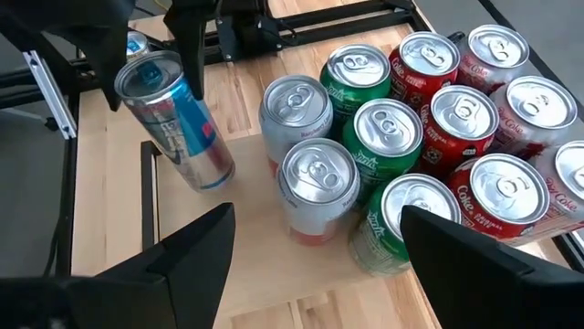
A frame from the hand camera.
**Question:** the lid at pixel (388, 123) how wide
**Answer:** ~5.2 cm

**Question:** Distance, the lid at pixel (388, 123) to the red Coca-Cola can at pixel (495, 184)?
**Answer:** ~8.7 cm

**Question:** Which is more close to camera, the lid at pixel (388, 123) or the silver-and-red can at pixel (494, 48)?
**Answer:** the lid

